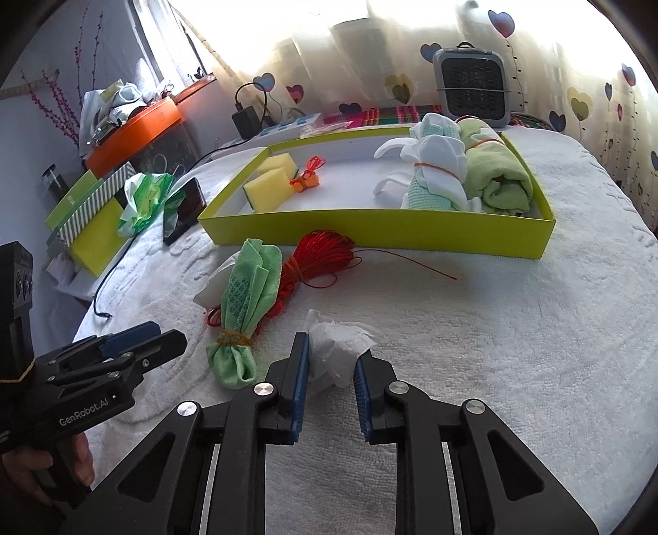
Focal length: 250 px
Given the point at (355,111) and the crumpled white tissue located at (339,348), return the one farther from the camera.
The point at (355,111).
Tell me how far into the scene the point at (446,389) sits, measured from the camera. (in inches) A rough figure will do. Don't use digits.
Four inches.
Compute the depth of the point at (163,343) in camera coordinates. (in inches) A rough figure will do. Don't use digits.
Five inches.
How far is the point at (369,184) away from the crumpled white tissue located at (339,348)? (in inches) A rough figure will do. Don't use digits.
Seven inches.
